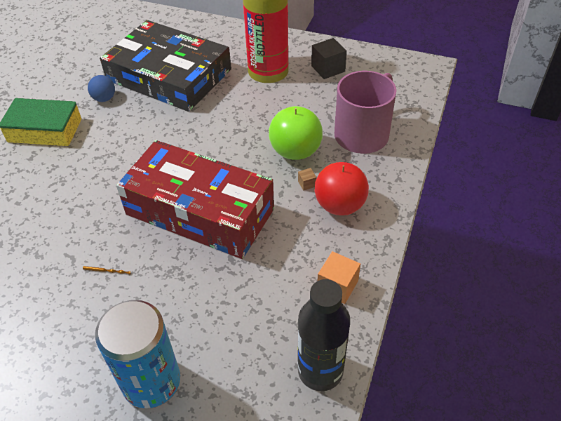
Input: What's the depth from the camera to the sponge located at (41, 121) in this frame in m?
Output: Around 0.911 metres
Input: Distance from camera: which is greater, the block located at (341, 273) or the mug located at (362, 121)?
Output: The mug
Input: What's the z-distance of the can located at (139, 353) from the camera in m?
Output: Around 0.570 metres
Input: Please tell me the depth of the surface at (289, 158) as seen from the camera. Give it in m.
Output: Around 0.882 metres
